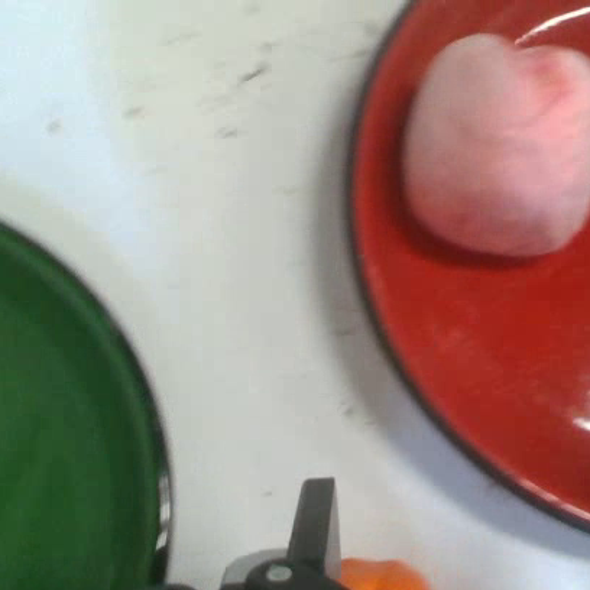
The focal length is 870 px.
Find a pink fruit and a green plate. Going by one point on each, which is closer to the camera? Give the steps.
Pink fruit: pixel (506, 140), depth ≈ 26.2 cm
Green plate: pixel (5, 463), depth ≈ 29.8 cm
Compare the depths: 26.2 < 29.8
Closer: pink fruit
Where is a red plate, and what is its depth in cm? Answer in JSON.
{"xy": [509, 375], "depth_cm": 31.1}
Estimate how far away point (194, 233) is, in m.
0.32
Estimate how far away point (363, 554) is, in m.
0.30
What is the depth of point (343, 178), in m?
0.33
